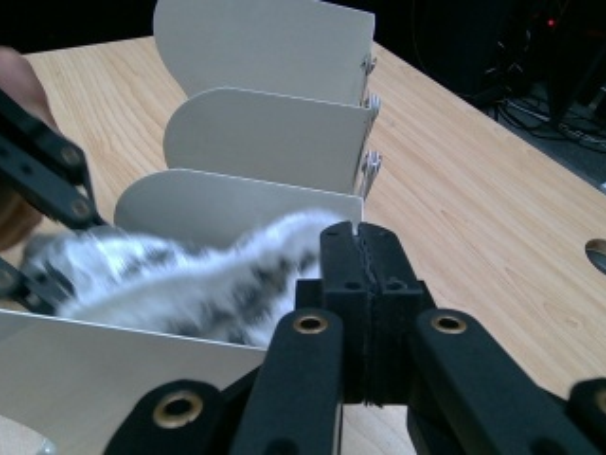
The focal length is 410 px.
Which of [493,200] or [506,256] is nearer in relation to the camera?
[506,256]

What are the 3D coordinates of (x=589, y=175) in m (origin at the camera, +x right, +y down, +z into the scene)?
(1.127, -0.205, 1.559)

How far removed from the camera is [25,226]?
20.4 cm

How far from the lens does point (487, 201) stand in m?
0.390

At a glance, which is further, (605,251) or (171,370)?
(605,251)

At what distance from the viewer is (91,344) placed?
0.098 m

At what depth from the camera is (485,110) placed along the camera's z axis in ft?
5.694

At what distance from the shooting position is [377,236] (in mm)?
100

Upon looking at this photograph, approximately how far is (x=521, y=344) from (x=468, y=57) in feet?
4.992

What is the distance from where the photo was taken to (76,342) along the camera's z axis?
95 millimetres

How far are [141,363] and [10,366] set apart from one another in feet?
0.109

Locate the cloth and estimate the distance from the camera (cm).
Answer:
[205,272], 14.4 cm

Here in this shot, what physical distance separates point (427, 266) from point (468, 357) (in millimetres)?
281

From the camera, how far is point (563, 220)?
1.250 feet

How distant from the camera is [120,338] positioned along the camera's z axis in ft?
0.318

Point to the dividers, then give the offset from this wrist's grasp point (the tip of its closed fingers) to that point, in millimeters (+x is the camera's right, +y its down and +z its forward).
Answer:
(271,143), offset (-30, -50, 101)

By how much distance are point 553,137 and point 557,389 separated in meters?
1.779

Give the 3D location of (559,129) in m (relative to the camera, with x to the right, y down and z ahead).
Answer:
(1.114, -0.424, 1.730)

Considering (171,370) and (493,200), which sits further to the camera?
(493,200)
